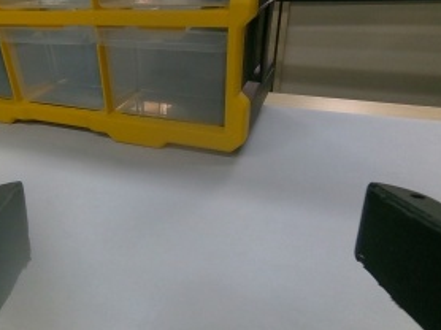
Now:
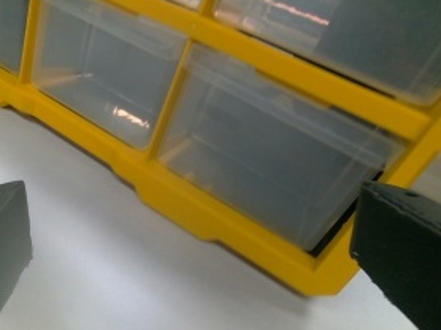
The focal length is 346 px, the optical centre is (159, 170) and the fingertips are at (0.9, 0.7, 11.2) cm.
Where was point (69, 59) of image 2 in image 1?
[44, 75]
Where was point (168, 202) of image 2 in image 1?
[130, 133]
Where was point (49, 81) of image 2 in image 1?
[36, 93]
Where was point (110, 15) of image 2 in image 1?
[47, 33]
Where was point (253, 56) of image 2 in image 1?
[134, 20]
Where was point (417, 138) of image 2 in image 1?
[227, 24]
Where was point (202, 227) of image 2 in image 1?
[155, 139]
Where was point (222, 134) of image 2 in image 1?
[157, 81]
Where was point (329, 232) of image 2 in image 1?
[225, 107]
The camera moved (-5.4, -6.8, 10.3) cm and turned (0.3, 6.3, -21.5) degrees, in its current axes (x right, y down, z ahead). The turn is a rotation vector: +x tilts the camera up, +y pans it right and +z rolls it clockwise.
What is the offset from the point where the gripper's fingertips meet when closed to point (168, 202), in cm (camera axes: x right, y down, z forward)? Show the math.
Match in image 1: (130, 133)
Lens distortion: small
Without the rotation = (130, 133) rotated by (-0.3, -6.3, 21.5) degrees = (108, 119)
Shift in y = 119 - 202 = -83 px
Pixels from centre = 119 - 170 = -51 px
Depth = (focal length · move down - pixels from centre · move ahead) / shift = (346 · (-6.8) - (-51) · 10.3) / (-83) = (-2352.8 - (-525.3)) / (-83) = -1827.5 / (-83) = 22.0 cm
Right of the camera = (x - centre x) · depth / focal length = (168 - 159) · 22.0 / 346 = 0.6 cm
Down from the camera = (y - centre y) · depth / focal length = (202 - 170) · 22.0 / 346 = 2.0 cm
From the fingertips = (right, down, depth) - fingertips = (0.6, 2.0, 22.0) - (0.9, 0.7, 11.2) = (-0.3, 1.3, 10.8) cm
Would closing now pinch that exact spot? no
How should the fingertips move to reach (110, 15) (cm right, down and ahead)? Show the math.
Match in image 1: (47, 33)
Lens distortion: small
Without the rotation = (47, 33) rotated by (-0.3, -6.3, 21.5) degrees = (65, -9)
Shift in x = 65 - 110 = -45 px
Pixels from centre = 65 - 159 = -94 px
Depth = (focal length · move right - pixels from centre · move ahead) / shift = (346 · (-5.4) - (-94) · 10.3) / (-45) = (-1868.4 - (-968.2)) / (-45) = -900.2 / (-45) = 20.0 cm
Right of the camera ≈ -2.9 cm
Down from the camera ≈ -9.1 cm
From the fingertips = (right, down, depth) - fingertips = (-2.9, -9.1, 20.0) - (0.9, 0.7, 11.2) = (-3.8, -9.8, 8.8) cm
Would closing now pinch that exact spot? no
